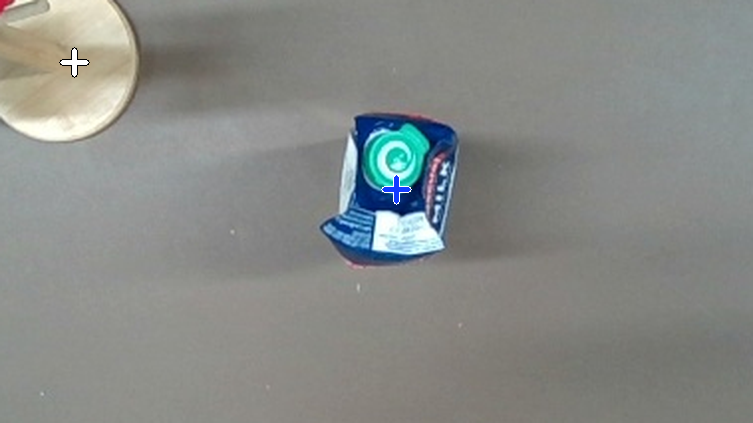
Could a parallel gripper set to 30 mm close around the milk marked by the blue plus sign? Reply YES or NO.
NO.

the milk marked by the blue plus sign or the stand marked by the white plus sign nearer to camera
milk

